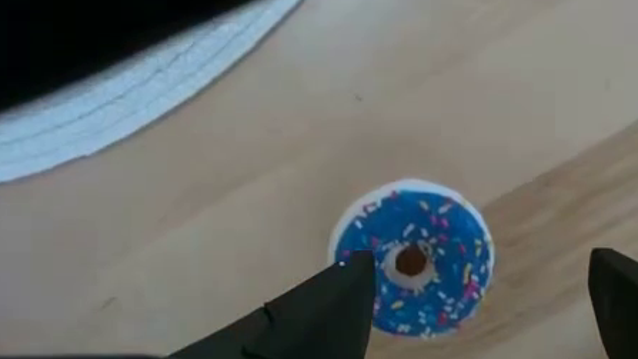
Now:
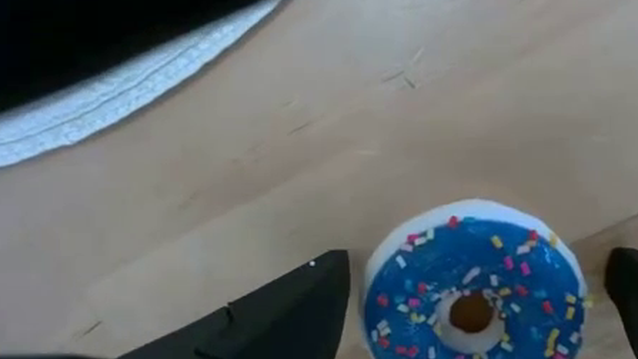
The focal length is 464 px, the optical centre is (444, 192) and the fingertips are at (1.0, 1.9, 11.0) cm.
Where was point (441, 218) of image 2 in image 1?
[386, 192]
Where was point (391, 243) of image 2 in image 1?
[351, 212]
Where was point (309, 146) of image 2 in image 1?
[284, 146]
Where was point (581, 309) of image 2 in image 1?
[486, 250]
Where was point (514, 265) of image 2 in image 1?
[437, 221]
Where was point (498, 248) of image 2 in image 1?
[425, 209]
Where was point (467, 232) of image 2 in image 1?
[404, 200]
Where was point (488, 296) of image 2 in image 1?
[422, 246]
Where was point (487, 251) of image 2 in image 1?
[418, 212]
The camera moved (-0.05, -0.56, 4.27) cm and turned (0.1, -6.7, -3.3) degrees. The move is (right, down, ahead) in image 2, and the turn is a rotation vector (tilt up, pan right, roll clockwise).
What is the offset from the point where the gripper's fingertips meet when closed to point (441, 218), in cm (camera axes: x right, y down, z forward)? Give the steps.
Match in image 1: (386, 192)
Lens distortion: small
Corrected for the turn = (386, 192) rotated by (-0.1, 6.7, 3.3) degrees = (441, 191)
Disparity in y = 191 − 218 = -27 px
Pixels from centre = 191 − 192 = -1 px
Depth = (focal length × move down − pixels from centre × move ahead) ÷ disparity = (464 × (-0.56) − (-1) × 4.27) ÷ (-27) = (-259.84 − (-4.27)) ÷ (-27) = -255.57 ÷ (-27) = 9.5 cm
Right of the camera = (x − centre x) × depth ÷ focal length = (441 − 444) × 9.5 ÷ 464 = -0.1 cm
Down from the camera = (y − centre y) × depth ÷ focal length = (218 − 192) × 9.5 ÷ 464 = 0.5 cm
From the fingertips = (right, down, depth) − fingertips = (-0.1, 0.5, 9.5) − (1.0, 1.9, 11.0) = (-1.1, -1.4, -1.5) cm
Between the fingers? no
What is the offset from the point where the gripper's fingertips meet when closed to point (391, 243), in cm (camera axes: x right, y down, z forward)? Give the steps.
Match in image 1: (351, 212)
Lens distortion: small
Corrected for the turn = (351, 212) rotated by (-0.1, 6.7, 3.3) degrees = (405, 209)
Disparity in y = 209 − 243 = -34 px
Pixels from centre = 209 − 192 = 17 px
Depth = (focal length × move down − pixels from centre × move ahead) ÷ disparity = (464 × (-0.56) − 17 × 4.27) ÷ (-34) = (-259.84 − 72.59) ÷ (-34) = -332.43 ÷ (-34) = 9.8 cm
Right of the camera = (x − centre x) × depth ÷ focal length = (391 − 444) × 9.8 ÷ 464 = -1.1 cm
Down from the camera = (y − centre y) × depth ÷ focal length = (243 − 192) × 9.8 ÷ 464 = 1.1 cm
From the fingertips = (right, down, depth) − fingertips = (-1.1, 1.1, 9.8) − (1.0, 1.9, 11.0) = (-2.1, -0.8, -1.2) cm
Between the fingers? maybe
